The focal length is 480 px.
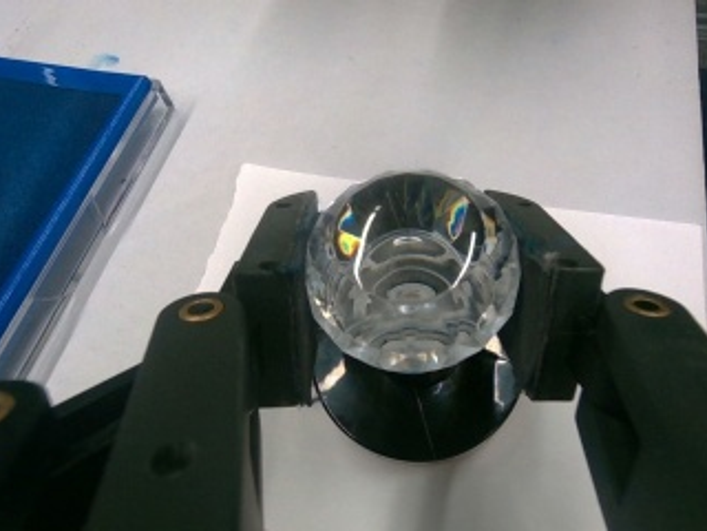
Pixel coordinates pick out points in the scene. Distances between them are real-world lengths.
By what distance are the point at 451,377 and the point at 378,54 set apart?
0.135m

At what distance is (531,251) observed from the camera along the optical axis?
82 mm

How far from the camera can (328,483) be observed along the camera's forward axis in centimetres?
12.0

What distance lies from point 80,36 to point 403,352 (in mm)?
213

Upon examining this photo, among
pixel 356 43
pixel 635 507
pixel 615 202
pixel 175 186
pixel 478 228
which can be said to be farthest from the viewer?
pixel 356 43

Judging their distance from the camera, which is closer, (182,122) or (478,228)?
(478,228)

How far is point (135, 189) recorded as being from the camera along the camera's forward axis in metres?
0.170

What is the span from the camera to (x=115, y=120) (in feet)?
0.539

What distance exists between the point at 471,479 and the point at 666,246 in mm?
87

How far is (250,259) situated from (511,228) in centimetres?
4.7

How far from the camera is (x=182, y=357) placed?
6.8 cm

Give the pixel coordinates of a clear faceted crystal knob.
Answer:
(412,273)

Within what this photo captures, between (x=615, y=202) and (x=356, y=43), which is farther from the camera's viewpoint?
(x=356, y=43)

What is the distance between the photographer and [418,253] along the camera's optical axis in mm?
84

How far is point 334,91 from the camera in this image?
17.8 cm

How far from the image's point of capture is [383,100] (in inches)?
6.83

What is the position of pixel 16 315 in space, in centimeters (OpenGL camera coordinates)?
(-9.4, -1.4, -13.8)

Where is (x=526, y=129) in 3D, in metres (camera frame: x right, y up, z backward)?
(0.059, 0.046, -0.160)
